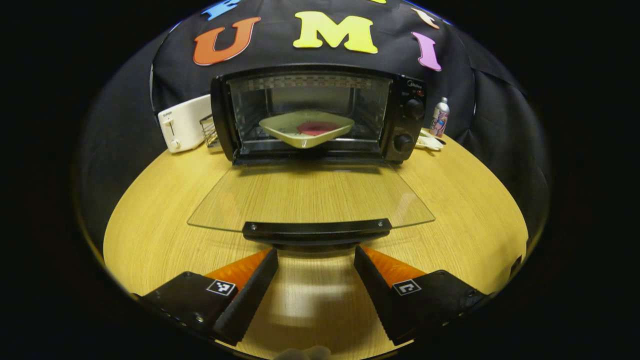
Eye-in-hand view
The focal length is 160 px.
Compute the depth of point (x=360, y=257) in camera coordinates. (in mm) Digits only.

126

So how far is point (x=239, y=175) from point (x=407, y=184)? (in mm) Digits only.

283

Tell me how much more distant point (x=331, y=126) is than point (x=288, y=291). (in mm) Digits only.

134

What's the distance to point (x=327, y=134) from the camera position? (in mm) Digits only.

218

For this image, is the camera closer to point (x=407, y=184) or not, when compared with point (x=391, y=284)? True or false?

False

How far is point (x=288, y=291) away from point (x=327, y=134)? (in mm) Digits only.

224

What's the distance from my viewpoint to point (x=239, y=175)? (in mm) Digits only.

250

